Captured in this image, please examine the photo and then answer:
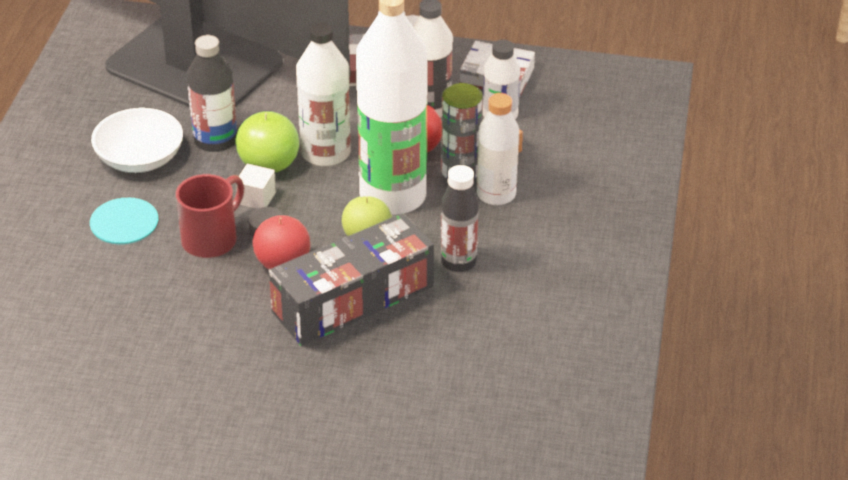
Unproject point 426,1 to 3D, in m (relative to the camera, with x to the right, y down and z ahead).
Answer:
(0.003, -0.324, 2.444)

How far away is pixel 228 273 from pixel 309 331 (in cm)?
16.6

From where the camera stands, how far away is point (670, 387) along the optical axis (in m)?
3.31

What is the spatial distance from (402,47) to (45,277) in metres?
0.54

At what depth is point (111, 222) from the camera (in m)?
2.36

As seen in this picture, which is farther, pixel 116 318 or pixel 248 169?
pixel 248 169

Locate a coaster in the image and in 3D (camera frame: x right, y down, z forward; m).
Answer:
(124,221), at (-0.392, -0.024, 2.357)

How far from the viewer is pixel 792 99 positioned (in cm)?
396.3

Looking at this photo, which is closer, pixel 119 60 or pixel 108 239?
pixel 108 239

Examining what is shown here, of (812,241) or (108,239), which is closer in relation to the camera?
(108,239)

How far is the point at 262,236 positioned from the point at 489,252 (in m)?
0.29

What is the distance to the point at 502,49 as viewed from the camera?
2457 mm

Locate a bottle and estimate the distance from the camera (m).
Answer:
(212, 98), 2.410 m

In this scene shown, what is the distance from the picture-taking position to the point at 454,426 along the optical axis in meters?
2.10

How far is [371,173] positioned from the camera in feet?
7.68

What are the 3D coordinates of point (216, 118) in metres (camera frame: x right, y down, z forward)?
(-0.280, -0.164, 2.433)

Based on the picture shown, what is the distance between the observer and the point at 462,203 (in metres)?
2.22

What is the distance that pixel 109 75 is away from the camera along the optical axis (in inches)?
102.38

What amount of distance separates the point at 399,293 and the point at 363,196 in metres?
0.15
